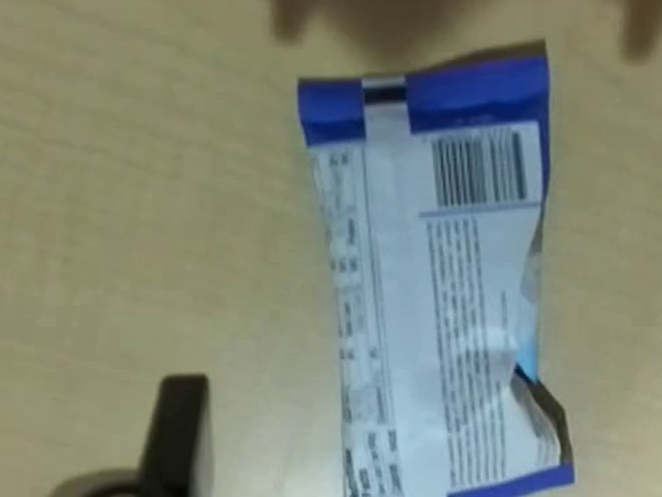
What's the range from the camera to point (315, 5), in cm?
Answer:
29.3 cm
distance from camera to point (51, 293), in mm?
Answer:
307 mm
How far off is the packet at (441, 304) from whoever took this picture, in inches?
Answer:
11.1 in
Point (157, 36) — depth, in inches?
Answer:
11.7 in
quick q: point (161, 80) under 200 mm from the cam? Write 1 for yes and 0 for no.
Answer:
0
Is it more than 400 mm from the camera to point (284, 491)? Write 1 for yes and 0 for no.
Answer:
0
